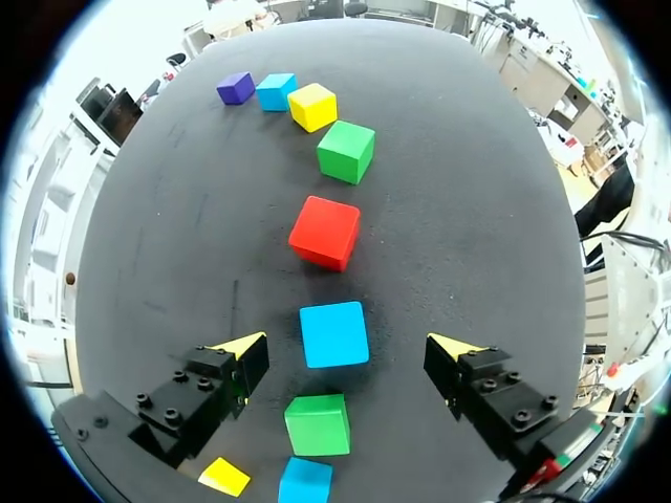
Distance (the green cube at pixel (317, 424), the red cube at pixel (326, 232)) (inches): 4.0
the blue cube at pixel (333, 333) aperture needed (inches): 1.2
